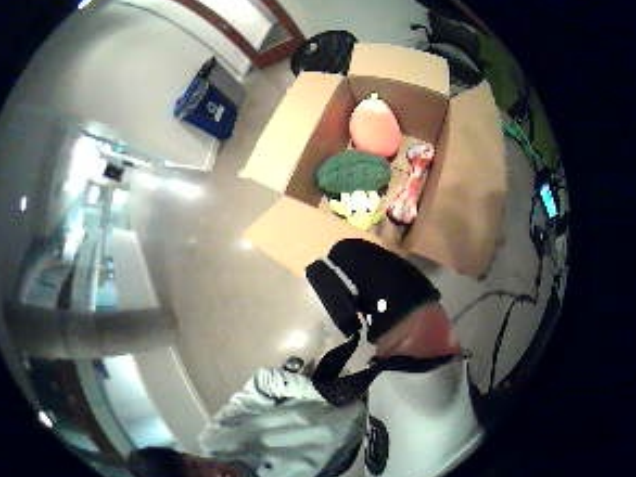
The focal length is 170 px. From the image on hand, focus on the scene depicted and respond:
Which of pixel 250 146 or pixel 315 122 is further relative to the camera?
pixel 250 146

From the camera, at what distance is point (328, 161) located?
0.31 meters

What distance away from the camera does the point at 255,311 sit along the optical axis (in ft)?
4.15

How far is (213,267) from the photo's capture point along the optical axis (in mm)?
1453

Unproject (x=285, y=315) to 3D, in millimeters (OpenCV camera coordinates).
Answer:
(-226, 585, 1189)

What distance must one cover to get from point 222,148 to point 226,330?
79.41 inches

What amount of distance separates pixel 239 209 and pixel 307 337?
122.7cm

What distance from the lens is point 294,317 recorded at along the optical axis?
3.834ft

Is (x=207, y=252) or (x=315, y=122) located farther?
(x=207, y=252)

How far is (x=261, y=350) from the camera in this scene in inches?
47.64

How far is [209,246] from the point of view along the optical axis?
1.50 metres

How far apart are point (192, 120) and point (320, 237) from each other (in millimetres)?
1931

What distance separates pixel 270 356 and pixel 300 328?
41.4cm

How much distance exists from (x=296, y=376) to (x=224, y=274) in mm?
1253

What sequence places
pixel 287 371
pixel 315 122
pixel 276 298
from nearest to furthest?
pixel 315 122, pixel 287 371, pixel 276 298

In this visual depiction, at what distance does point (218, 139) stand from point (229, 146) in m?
0.21

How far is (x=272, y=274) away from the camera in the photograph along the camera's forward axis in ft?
4.12

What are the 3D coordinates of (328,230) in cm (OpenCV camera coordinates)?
(1.5, -1.0, 22.8)

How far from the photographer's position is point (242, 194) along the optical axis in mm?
1433

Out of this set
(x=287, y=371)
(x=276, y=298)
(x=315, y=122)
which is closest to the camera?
(x=315, y=122)

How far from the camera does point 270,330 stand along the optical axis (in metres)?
1.21

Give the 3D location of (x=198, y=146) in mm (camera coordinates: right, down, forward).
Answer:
(-1300, -1061, 1417)
